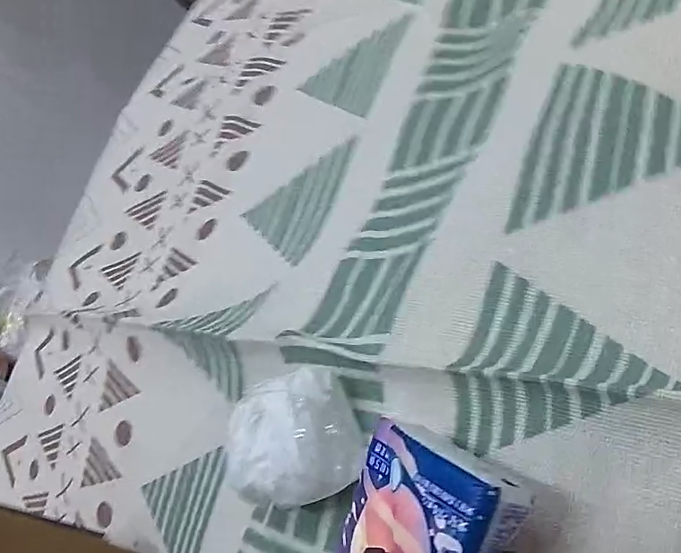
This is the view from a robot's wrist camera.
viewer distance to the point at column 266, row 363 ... 0.256 m
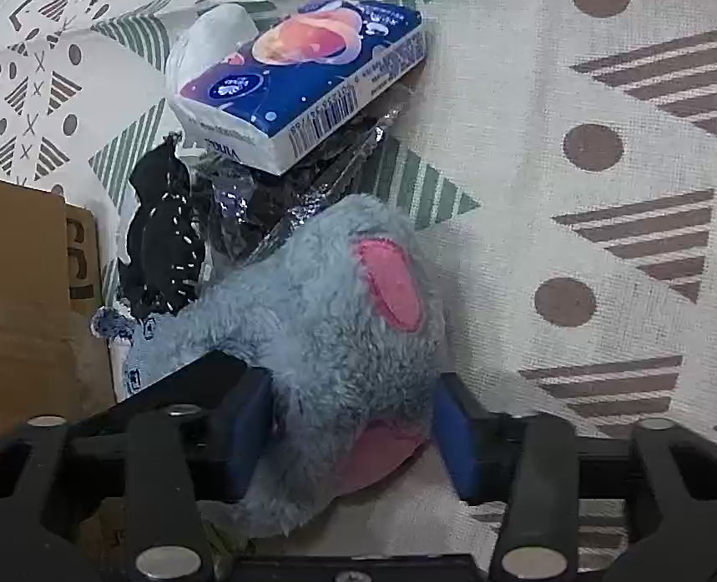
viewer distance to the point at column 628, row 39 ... 0.154 m
